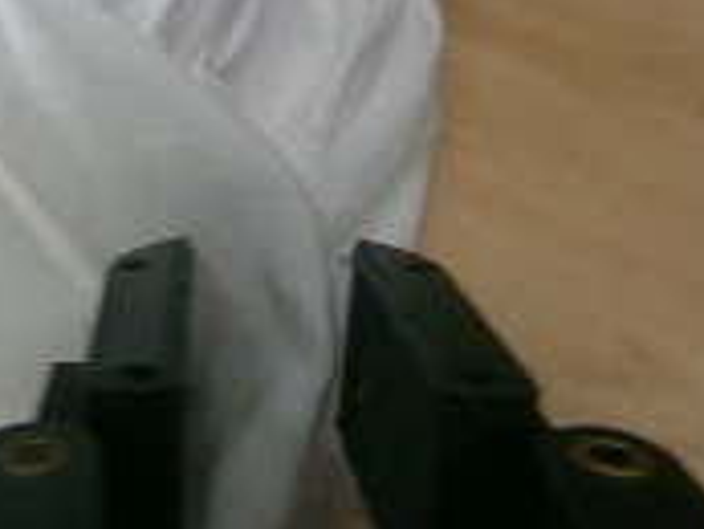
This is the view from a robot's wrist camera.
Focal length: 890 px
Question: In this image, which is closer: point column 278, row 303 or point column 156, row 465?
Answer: Point column 156, row 465

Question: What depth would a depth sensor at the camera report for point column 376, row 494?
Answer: About 86 millimetres

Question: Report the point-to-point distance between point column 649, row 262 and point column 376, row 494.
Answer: About 80 millimetres

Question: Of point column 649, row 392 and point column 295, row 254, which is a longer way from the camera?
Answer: Point column 649, row 392

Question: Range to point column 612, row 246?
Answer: About 150 millimetres

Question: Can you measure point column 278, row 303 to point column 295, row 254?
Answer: About 6 millimetres

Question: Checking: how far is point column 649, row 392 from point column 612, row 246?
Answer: About 25 millimetres

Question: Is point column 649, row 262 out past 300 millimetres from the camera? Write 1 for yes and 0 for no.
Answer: 0

